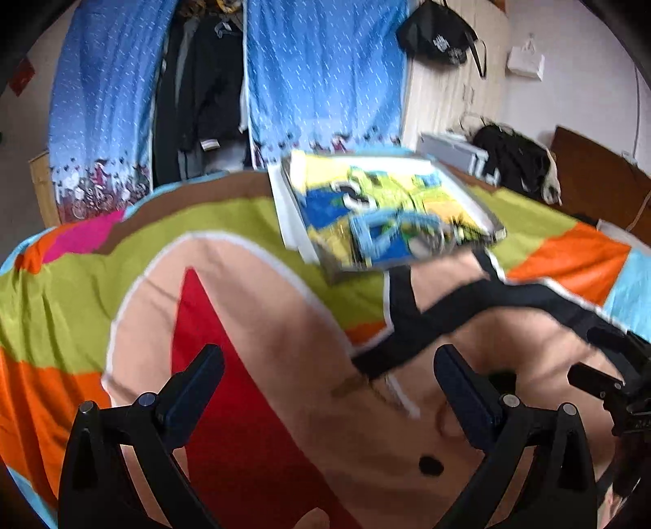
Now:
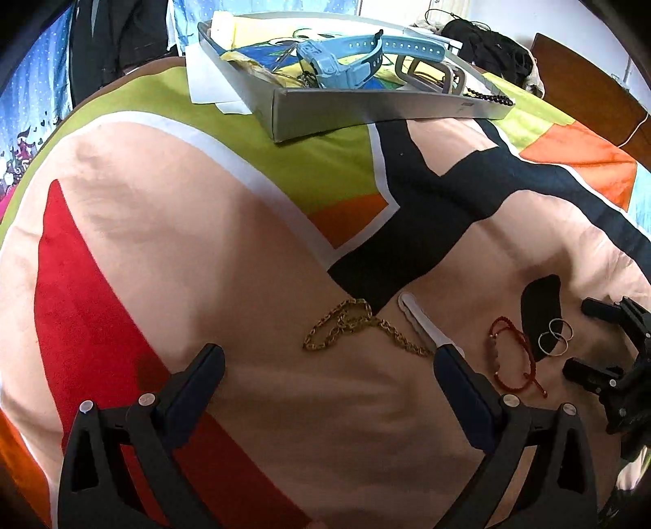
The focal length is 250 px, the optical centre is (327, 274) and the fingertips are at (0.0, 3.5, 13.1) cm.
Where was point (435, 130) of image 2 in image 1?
[432, 273]
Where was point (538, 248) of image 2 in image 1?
[497, 350]
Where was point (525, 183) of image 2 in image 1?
[501, 303]
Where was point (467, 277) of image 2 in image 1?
[432, 367]
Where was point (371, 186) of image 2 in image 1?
[380, 316]
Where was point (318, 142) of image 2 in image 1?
[354, 287]
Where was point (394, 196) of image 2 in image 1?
[393, 321]
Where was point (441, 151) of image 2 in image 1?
[430, 293]
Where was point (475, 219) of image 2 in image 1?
[444, 333]
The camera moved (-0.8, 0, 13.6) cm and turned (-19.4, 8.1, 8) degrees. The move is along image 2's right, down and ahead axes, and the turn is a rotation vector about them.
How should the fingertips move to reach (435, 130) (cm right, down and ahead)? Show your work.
Same point in image 1: (432, 273)
Lens distortion: too large to triangulate
Depth by eye ≈ 18.1 cm
Right of the camera ≈ 9.7 cm
Down from the camera ≈ -12.9 cm
Offset = (right, down, depth) − fingertips = (9.7, -12.9, 18.1) − (0.0, 3.5, 13.1) = (9.7, -16.4, 5.0) cm
Between the fingers? no
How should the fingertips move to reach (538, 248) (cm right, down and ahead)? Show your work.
Same point in image 1: (497, 350)
Lens distortion: too large to triangulate
Depth by eye ≈ 16.6 cm
Right of the camera ≈ 19.2 cm
Down from the camera ≈ -2.3 cm
Offset = (right, down, depth) − fingertips = (19.2, -2.3, 16.6) − (0.0, 3.5, 13.1) = (19.2, -5.8, 3.5) cm
Between the fingers? no
